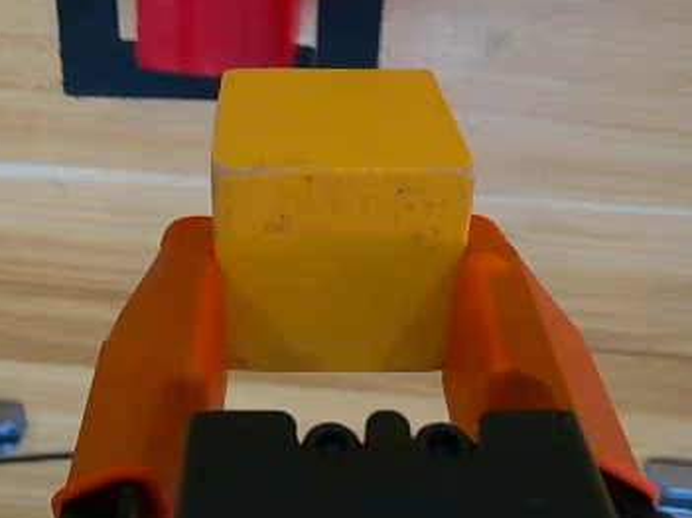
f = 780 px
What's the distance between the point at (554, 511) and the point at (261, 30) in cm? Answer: Around 14.6 cm.
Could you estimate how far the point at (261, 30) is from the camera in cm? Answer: Around 19.0 cm.
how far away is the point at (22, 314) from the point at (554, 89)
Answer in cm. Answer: Around 21.4 cm.
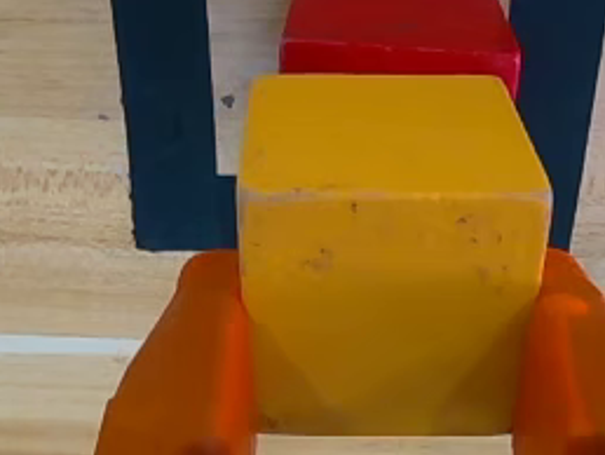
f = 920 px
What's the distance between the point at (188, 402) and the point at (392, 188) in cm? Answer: Around 3.8 cm.
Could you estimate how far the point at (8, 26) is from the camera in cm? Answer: Around 19.6 cm.
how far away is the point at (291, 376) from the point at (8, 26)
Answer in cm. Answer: Around 10.7 cm.
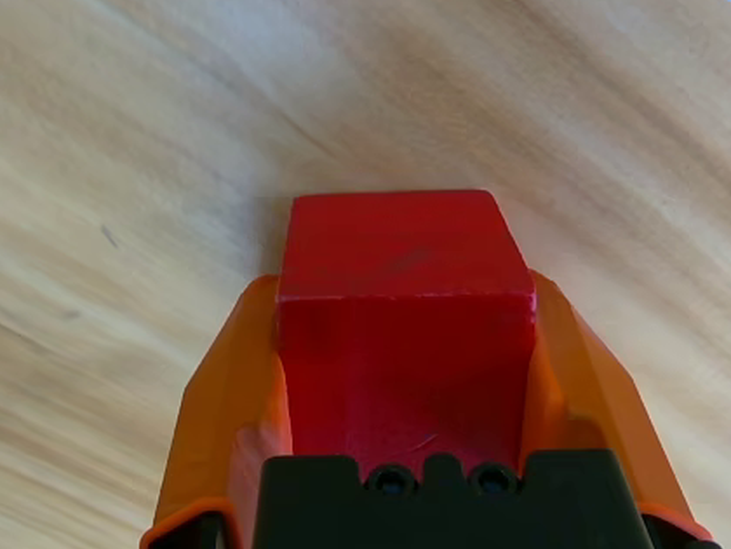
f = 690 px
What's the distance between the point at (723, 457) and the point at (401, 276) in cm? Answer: Around 11.3 cm.
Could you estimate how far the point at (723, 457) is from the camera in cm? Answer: Around 17.4 cm.
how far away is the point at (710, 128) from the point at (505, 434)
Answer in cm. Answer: Around 7.1 cm.
